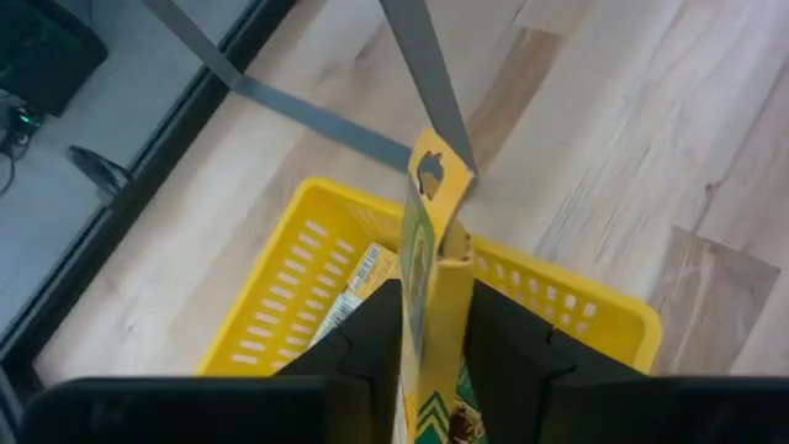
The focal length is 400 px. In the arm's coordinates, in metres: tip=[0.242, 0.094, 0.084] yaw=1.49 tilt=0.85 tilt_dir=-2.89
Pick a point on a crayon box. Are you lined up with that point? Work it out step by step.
Crayon box: at (432, 264)
Where the gripper would land if lowered straight down: (434, 295)
Error right in the image ≈ 0.009 m
Error up in the image ≈ -0.003 m
Image right, in the arm's axes = (cos(yaw), sin(yaw)) = (cos(1.49), sin(1.49)) = (0.081, 0.997)
Image up, in the arm's axes = (-sin(yaw), cos(yaw)) = (-0.997, 0.081)
Move = error right · image right + error up · image up = 0.009 · (0.081, 0.997) + (-0.003) · (-0.997, 0.081) = (0.004, 0.009) m
Goal = tip + move = (0.242, 0.094) + (0.004, 0.009) = (0.246, 0.103) m
Distance to move = √(0.004² + 0.009²) = 0.010 m
Lined up (within 0.02 m)? 0.010 < 0.02, so yes
